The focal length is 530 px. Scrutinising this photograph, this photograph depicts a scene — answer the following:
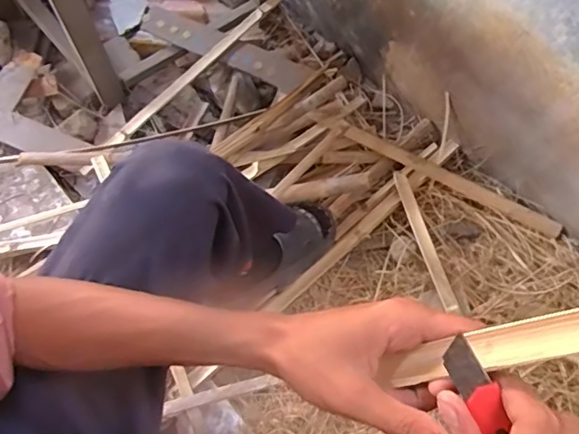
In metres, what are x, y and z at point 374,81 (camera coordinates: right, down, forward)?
(0.182, -0.293, 1.141)

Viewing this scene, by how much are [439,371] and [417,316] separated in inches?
1.31

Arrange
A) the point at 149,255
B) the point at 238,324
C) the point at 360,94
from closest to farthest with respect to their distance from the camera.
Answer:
the point at 238,324 < the point at 149,255 < the point at 360,94

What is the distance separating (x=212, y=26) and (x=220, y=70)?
3.66 inches

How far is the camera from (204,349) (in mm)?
369

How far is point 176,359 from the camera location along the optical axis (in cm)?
38.9

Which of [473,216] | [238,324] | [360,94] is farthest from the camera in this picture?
[360,94]

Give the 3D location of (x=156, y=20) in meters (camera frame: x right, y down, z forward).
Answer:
(-0.283, -0.419, 1.123)

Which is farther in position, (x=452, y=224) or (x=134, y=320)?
(x=452, y=224)

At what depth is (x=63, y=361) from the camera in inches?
16.78

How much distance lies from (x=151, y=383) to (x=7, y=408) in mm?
132

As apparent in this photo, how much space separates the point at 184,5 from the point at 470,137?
0.711m

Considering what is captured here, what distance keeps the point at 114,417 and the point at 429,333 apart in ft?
1.140

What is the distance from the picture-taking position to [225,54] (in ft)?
3.572

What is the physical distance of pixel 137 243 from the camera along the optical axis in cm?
45.6

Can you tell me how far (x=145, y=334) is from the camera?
387 mm

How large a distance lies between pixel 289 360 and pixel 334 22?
96.2 cm

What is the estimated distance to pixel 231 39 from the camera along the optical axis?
1.105m

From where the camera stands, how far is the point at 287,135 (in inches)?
41.26

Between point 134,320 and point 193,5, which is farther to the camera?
point 193,5

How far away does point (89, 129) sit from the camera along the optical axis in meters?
1.086

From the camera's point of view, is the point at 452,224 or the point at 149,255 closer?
the point at 149,255

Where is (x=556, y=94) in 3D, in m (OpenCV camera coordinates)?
(0.400, -0.184, 0.797)
